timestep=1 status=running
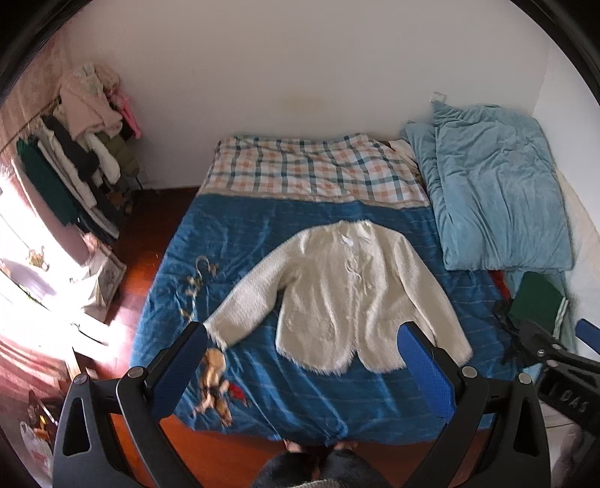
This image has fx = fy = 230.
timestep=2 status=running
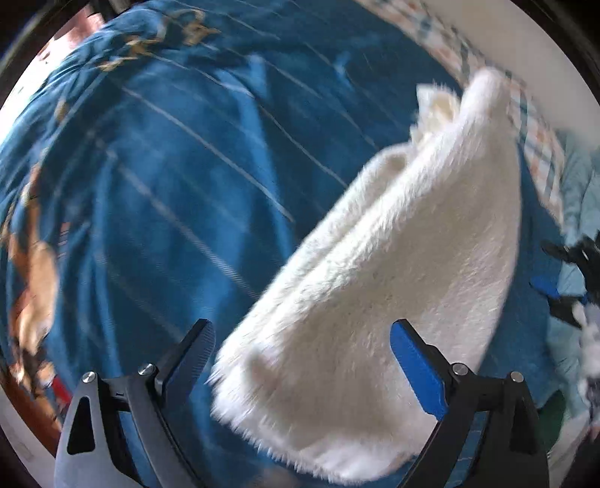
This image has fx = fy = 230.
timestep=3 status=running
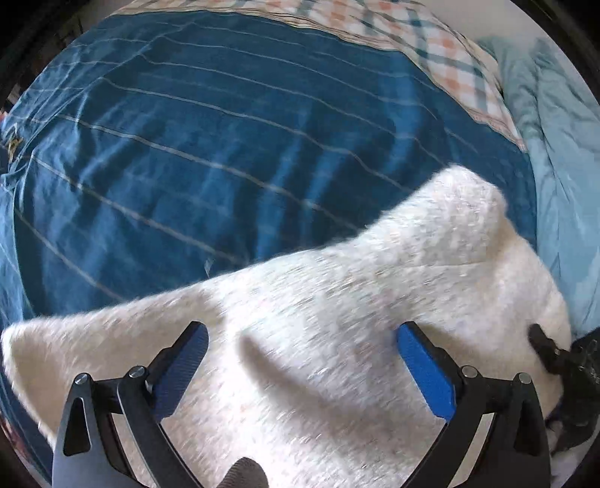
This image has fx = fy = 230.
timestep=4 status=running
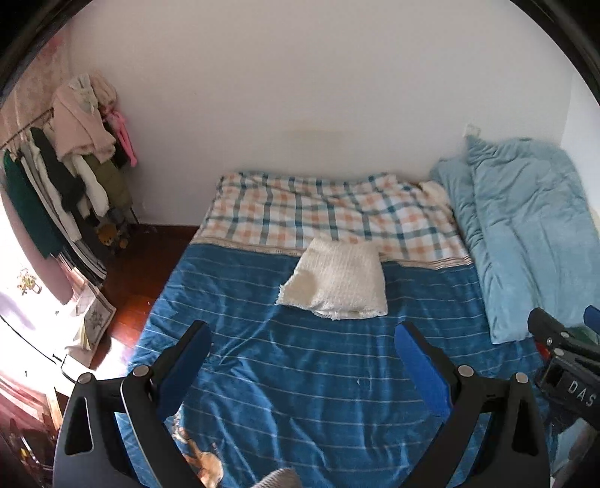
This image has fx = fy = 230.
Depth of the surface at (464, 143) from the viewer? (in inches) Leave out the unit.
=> 33.2
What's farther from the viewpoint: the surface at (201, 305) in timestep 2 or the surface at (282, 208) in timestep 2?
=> surface at (282, 208) in timestep 2
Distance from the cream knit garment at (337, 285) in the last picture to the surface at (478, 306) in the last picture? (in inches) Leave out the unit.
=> 20.0
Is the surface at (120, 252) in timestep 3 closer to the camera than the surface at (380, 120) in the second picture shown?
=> yes
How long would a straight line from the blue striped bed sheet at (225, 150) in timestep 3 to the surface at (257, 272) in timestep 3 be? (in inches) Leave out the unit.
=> 4.1
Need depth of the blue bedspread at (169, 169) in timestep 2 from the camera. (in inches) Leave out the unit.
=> 6.3
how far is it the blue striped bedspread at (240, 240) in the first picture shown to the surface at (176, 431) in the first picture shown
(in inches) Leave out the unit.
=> 40.5
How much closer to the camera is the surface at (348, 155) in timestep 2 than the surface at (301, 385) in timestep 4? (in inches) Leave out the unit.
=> 12.0
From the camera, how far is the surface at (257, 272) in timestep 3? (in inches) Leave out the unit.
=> 5.8
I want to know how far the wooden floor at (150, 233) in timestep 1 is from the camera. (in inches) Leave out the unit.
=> 57.4
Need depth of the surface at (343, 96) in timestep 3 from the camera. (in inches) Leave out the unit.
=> 7.8
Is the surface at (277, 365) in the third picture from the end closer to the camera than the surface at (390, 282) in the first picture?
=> yes
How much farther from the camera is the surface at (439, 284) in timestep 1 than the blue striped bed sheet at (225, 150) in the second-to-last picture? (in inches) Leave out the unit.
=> 22.5
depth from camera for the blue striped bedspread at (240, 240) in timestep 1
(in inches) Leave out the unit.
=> 34.3
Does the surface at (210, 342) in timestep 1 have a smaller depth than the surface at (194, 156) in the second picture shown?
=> no
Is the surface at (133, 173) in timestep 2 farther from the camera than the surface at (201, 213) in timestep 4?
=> no
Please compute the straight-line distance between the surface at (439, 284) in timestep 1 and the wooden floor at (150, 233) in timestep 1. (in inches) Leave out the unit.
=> 71.8
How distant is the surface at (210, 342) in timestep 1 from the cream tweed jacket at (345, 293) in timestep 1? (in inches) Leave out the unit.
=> 18.6
